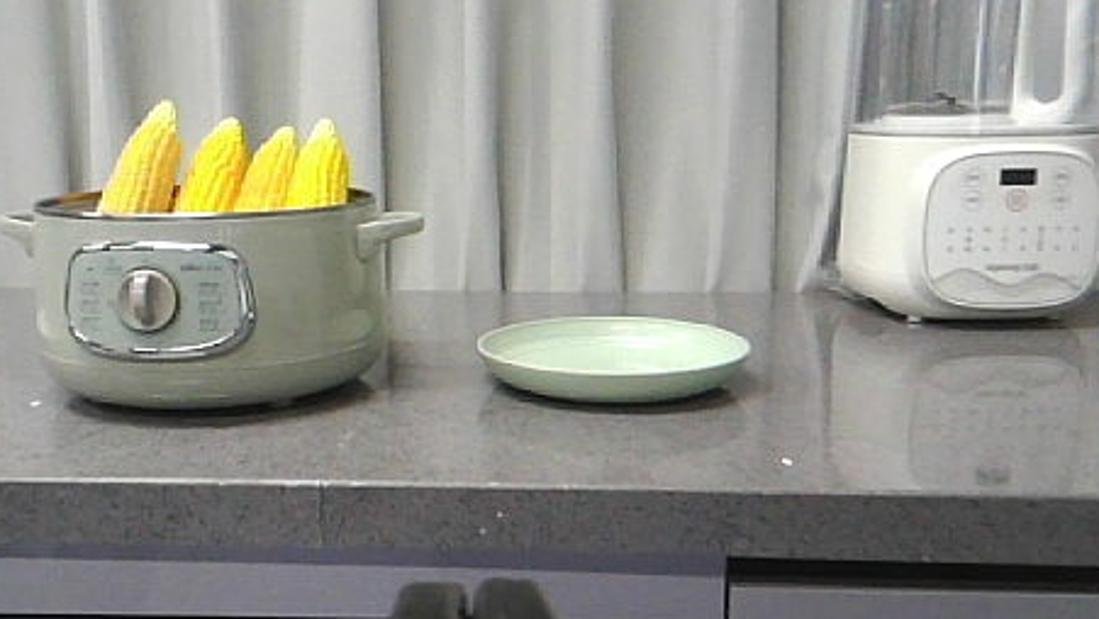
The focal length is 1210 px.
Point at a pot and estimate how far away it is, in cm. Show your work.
Location: (162, 308)
Edge pixels: (38, 301), (384, 298)
Apparent size = √((384 - 38)² + (301 - 298)²) = 346 px
True size ≈ 22.7 cm
Depth = focal length · true size / apparent size = 1210 · 22.7 / 346 = 79.4 cm
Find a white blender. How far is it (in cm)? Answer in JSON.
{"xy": [973, 140], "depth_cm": 102.5}
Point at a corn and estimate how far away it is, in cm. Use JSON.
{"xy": [140, 186], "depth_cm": 88.0}
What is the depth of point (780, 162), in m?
1.237
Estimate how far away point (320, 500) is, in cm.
66.6
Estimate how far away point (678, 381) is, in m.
0.790
